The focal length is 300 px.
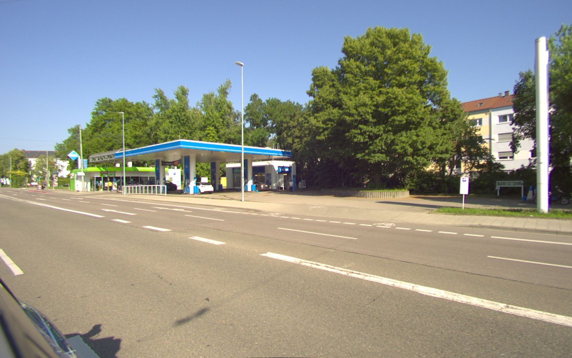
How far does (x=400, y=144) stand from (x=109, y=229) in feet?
72.0

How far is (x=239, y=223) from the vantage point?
440 inches

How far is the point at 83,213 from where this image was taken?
15291 mm

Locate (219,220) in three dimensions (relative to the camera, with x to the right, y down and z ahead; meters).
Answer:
(-2.58, 1.72, 12.30)

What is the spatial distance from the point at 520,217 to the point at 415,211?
4424mm

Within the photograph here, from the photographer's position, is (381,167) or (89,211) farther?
(381,167)

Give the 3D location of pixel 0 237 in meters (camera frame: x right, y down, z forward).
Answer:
(-8.01, 1.65, 8.47)

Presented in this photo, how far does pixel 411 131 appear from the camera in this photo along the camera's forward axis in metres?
28.5

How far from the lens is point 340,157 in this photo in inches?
1183

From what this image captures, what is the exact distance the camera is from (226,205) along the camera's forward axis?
20828 millimetres

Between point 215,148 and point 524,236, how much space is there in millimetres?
27948

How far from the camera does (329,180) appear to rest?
34.5 meters

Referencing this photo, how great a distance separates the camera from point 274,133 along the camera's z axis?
2253 inches

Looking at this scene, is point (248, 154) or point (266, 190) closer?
point (248, 154)

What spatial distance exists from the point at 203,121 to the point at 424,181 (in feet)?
144

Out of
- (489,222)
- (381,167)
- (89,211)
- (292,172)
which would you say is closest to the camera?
(489,222)

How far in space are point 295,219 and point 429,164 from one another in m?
17.6

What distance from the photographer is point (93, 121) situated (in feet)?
259

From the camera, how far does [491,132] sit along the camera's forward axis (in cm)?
4652

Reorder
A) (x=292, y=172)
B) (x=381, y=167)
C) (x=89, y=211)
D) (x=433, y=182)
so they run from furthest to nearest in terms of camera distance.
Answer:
(x=292, y=172), (x=433, y=182), (x=381, y=167), (x=89, y=211)

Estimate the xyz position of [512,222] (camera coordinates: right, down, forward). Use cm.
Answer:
(823, 153, 1058)

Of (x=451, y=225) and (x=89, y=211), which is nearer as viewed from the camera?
(x=451, y=225)

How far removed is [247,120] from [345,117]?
40285 millimetres
